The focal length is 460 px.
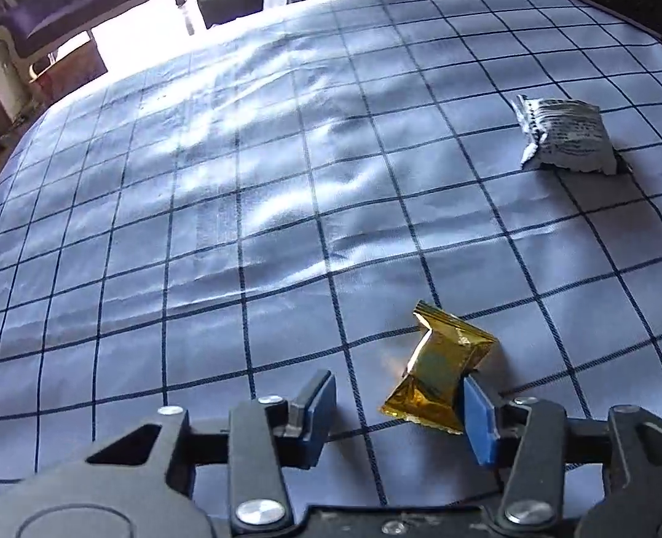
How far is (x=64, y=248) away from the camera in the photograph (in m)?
0.255

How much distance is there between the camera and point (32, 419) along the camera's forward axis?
0.192 meters

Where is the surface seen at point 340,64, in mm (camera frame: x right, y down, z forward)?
(3, -142, 299)

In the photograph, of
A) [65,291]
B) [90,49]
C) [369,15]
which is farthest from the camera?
[90,49]

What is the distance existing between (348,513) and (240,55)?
13.71 inches

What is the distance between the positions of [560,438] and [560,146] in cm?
16.7

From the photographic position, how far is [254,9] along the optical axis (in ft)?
4.849

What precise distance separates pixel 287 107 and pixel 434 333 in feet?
0.654

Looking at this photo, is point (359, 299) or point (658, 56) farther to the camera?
point (658, 56)

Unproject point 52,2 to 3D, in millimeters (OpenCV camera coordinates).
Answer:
(-1665, -1488, 1946)

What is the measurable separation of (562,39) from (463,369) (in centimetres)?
27.8

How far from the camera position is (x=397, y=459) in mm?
151

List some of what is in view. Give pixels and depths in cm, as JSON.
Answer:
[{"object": "grey-silver snack packet", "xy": [565, 133], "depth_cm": 19.6}, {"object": "blue checked tablecloth", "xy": [239, 210], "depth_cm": 23.9}, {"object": "gold foil snack packet", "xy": [439, 368], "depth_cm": 13.7}]

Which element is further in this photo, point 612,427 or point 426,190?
point 426,190

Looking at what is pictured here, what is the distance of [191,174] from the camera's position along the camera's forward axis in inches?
10.44

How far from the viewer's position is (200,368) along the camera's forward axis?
19.1 cm

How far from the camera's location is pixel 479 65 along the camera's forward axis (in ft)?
0.897

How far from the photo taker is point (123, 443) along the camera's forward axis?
8.1 cm
